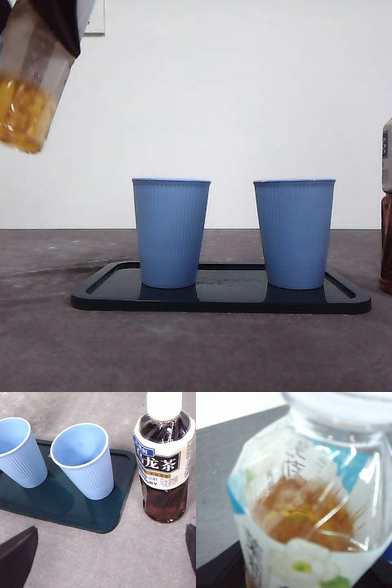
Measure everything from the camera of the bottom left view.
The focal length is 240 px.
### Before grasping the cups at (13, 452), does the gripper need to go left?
Yes.

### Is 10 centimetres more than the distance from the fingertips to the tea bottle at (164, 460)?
No.

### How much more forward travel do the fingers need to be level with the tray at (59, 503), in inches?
10.3 inches.

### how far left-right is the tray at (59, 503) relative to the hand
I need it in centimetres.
Left 8.8 centimetres.

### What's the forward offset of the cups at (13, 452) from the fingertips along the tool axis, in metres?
0.236 metres.

